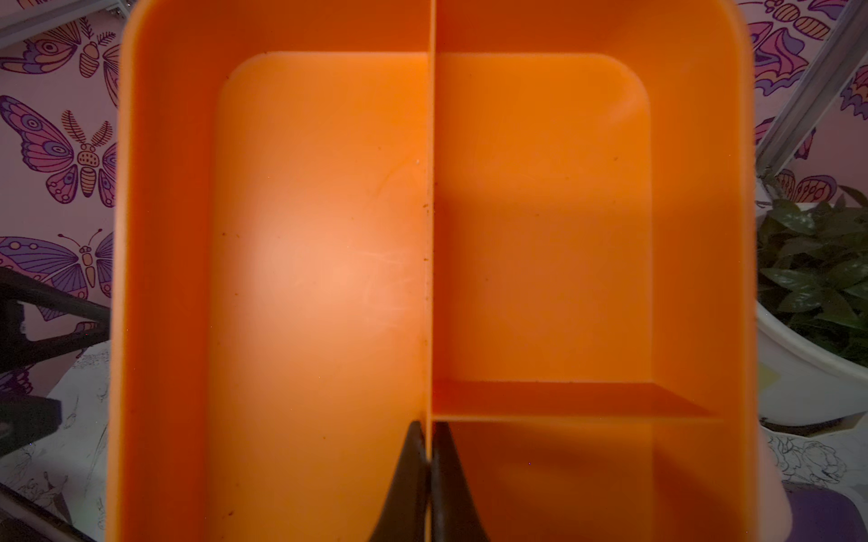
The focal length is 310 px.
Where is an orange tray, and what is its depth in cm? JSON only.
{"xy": [498, 189], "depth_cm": 10.1}
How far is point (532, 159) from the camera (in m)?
0.101
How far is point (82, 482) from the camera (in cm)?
41.7
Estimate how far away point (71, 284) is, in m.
0.596
